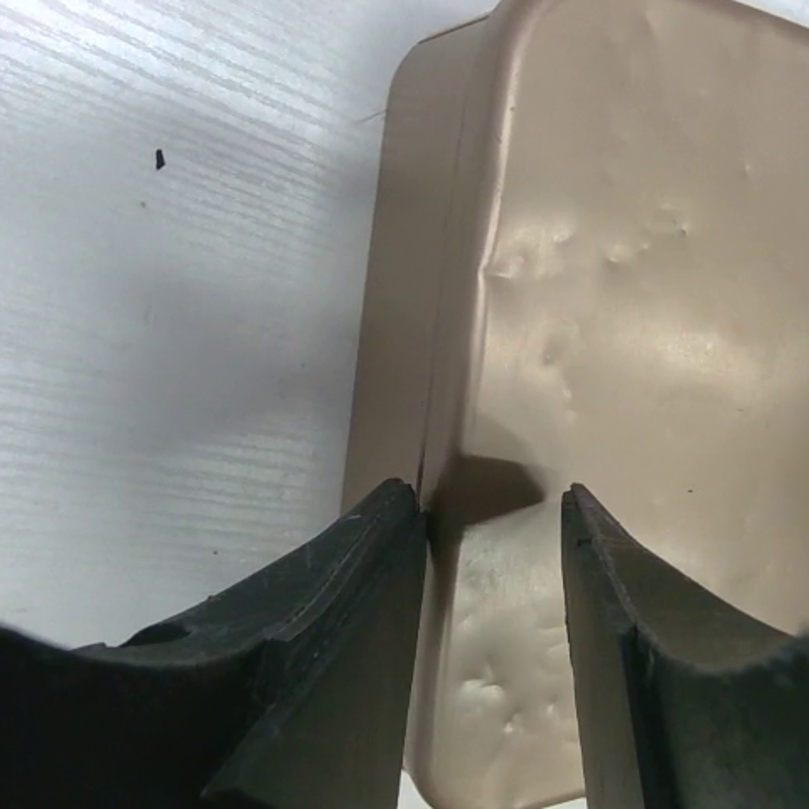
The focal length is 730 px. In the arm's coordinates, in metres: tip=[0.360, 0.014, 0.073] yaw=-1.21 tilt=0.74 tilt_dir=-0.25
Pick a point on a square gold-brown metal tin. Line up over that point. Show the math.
Square gold-brown metal tin: pixel (717, 228)
Where the gripper would land: (486, 496)
Error right in the image ~ 0.055 m
Error up in the image ~ 0.053 m
Image right, in the arm's axes = (cos(yaw), sin(yaw)) = (cos(-1.21), sin(-1.21)) = (0.353, -0.936)
Image up, in the arm's axes = (-sin(yaw), cos(yaw)) = (0.936, 0.353)
Move = error right * image right + error up * image up = 0.055 * (0.353, -0.936) + 0.053 * (0.936, 0.353) = (0.069, -0.033) m
Target = tip + move = (0.360, 0.014) + (0.069, -0.033) = (0.429, -0.019) m
Distance to move = sqrt(0.069**2 + (-0.033)**2) = 0.076 m
Lined up to begin with (within 0.02 m)? 0.076 >= 0.02, so no
